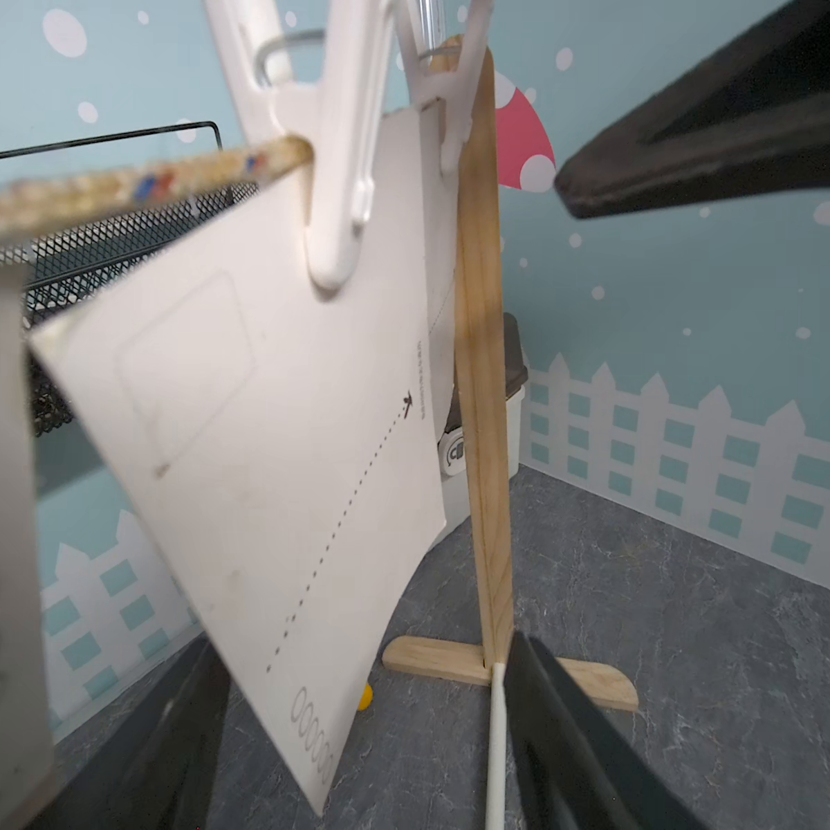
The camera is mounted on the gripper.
Question: need the TCP aimed at the white clothespin seen at (329, 111), camera frame up or down?
Answer: up

Question: Where is the white clothespin seen at (329, 111) left-right relative to the gripper fingers, and how far?
Answer: left 0.5 cm

Question: How far past the fingertips, in the pointing direction, is the white clothespin seen at (329, 111)?
Answer: 2.3 cm

